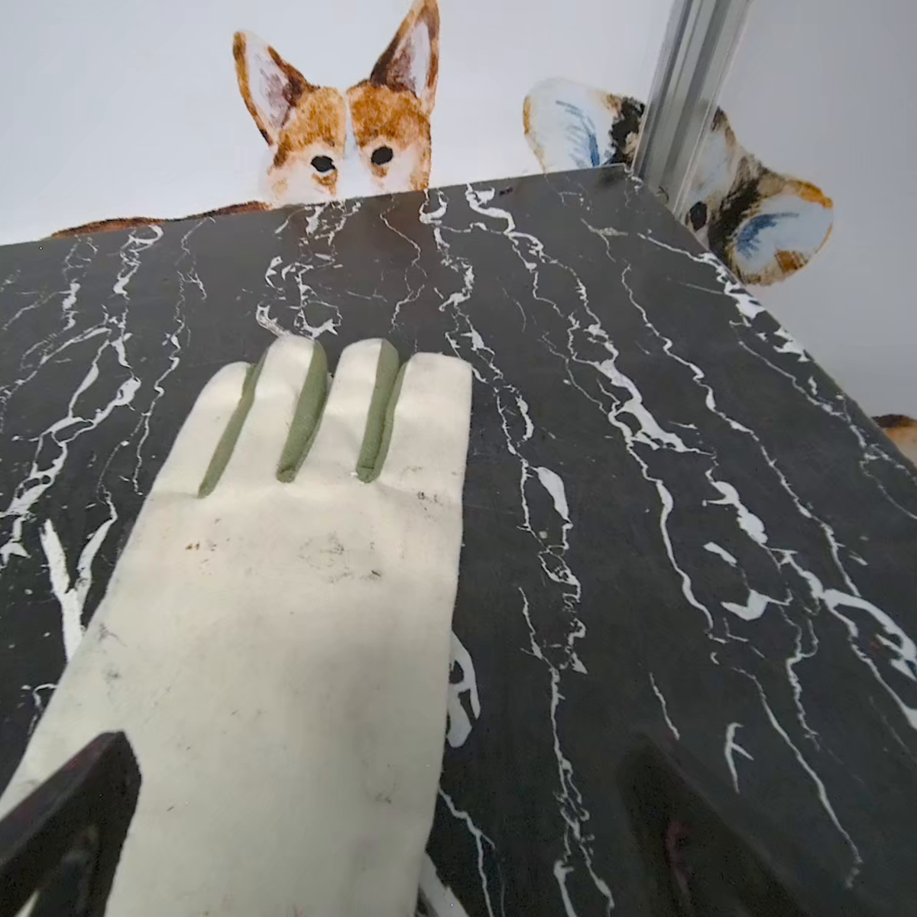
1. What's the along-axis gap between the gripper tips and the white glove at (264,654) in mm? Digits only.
64
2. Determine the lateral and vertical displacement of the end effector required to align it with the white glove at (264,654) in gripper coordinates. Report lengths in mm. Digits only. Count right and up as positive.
[-41, -42]
